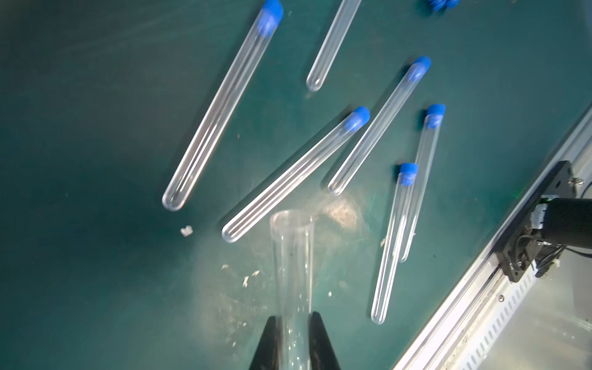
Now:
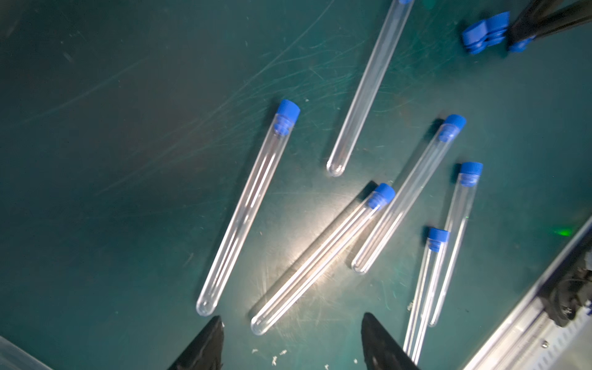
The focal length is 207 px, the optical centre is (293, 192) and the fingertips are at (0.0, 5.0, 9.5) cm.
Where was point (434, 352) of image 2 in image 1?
[405, 294]
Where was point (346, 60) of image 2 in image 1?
out of view
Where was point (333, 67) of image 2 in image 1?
out of view
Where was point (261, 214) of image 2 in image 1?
[239, 114]
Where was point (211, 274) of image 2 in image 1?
[180, 166]
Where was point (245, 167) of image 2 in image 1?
[226, 62]
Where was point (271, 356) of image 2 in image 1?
[242, 276]
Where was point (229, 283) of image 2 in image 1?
[200, 182]
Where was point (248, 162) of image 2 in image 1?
[229, 58]
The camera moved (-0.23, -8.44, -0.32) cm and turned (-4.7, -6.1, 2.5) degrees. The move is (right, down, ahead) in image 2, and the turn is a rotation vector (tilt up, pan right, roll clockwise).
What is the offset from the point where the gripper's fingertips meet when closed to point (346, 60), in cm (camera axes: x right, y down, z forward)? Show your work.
In image 1: out of view, so can't triangulate
Depth by eye ≈ 16.3 cm
Right of the camera ≈ 4.2 cm
Down from the camera ≈ -9.7 cm
From the fingertips = (right, down, depth) - fingertips = (4.2, -9.7, 16.3) - (0.0, 5.0, 9.5) = (4.2, -14.7, 6.8) cm
Would the fingertips close on that exact spot? no
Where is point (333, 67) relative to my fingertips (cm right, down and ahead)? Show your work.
In image 1: out of view, so can't triangulate
Depth by eye ≈ 16.1 cm
Right of the camera ≈ 3.1 cm
Down from the camera ≈ -9.1 cm
From the fingertips = (right, down, depth) - fingertips = (3.1, -9.1, 16.1) - (0.0, 5.0, 9.5) = (3.1, -14.1, 6.6) cm
Would the fingertips close on that exact spot? no
